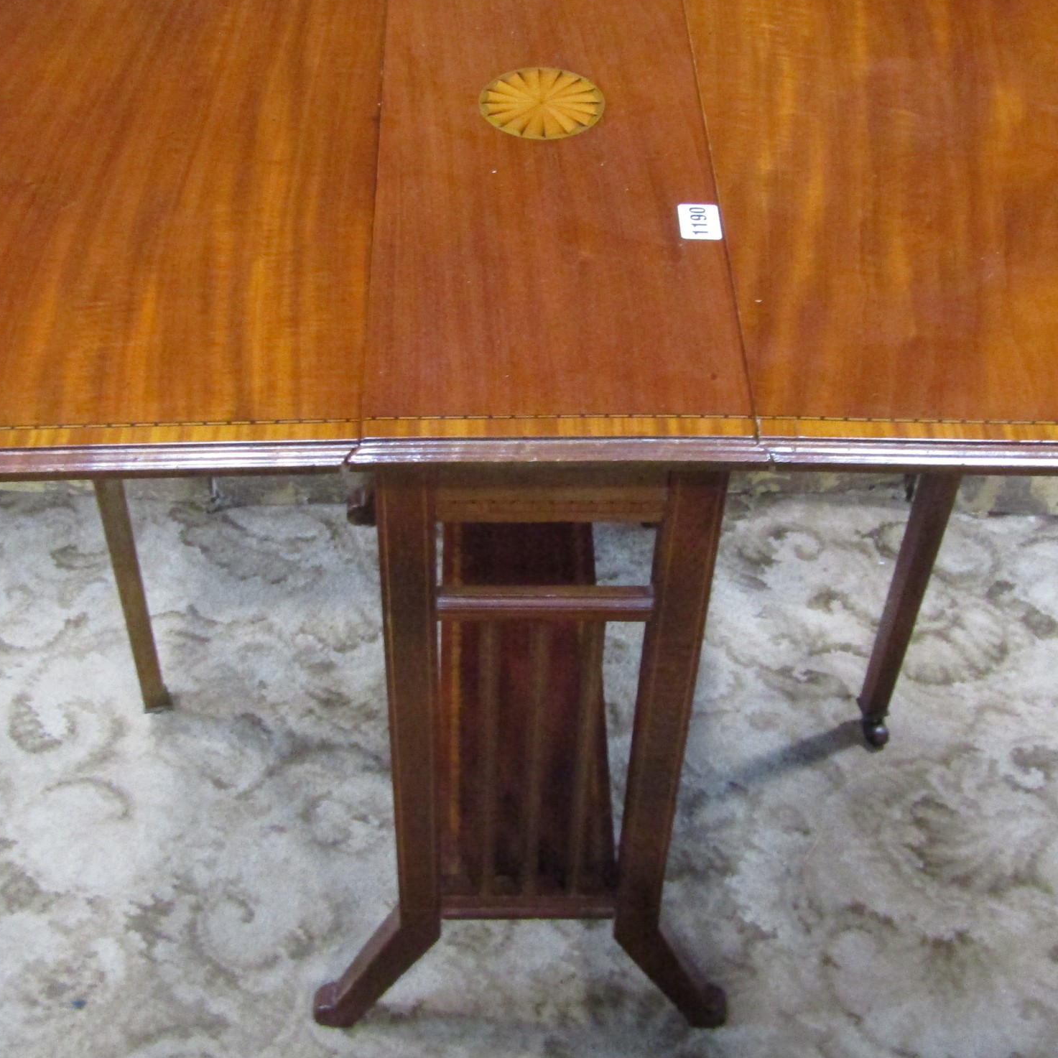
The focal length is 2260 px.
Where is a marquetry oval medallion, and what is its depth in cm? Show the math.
Position in the image: (541, 103)
Edge pixels: (479, 101), (601, 105)
Apparent size = √((601 − 479)² + (105 − 101)²) = 122 px
Actual size ≈ 7.0 cm
Distance from the camera = focal length × actual size ÷ apparent size = 2260 × 7.0 ÷ 122 = 129.7 cm
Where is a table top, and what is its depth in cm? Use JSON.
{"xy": [536, 197], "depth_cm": 122.8}
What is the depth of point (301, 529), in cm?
186.2
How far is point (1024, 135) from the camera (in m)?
1.276
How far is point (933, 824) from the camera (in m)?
1.621
